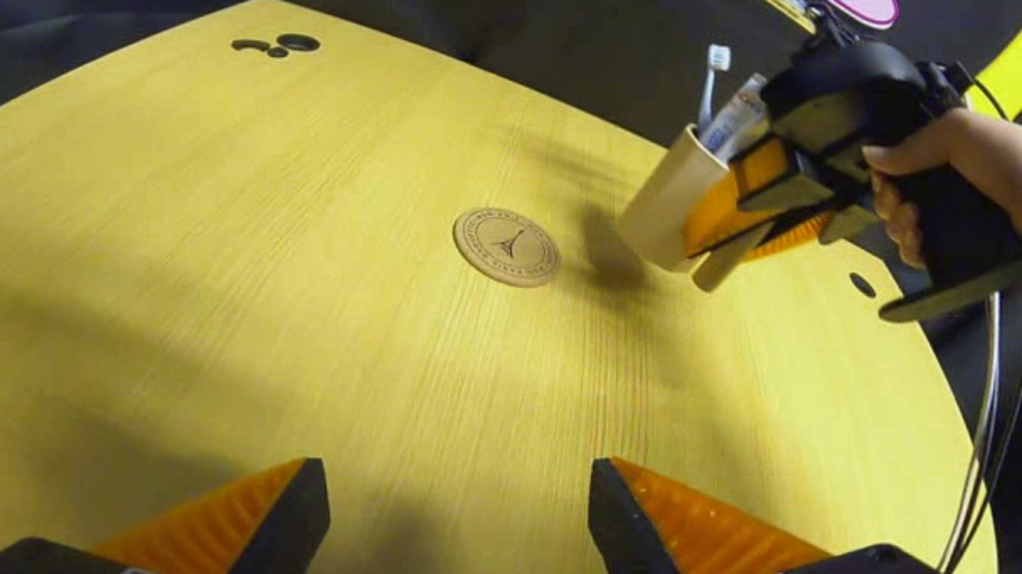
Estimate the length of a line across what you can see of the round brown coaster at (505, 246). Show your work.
Real span ≈ 9.3 cm
Edges: (455, 221), (556, 271)
Span in the image = √((556 − 455)² + (271 − 221)²) = 113 px
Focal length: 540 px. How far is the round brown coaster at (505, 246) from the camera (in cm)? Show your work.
Depth = focal length × real span ÷ span in the image = 540 × 9.3 ÷ 113 = 44.4 cm
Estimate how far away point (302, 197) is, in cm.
38.6
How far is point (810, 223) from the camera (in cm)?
34.8
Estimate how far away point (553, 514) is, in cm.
25.1
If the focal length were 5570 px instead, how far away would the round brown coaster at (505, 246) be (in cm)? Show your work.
Depth = focal length × real span ÷ span in the image = 5570 × 9.3 ÷ 113 = 458.4 cm
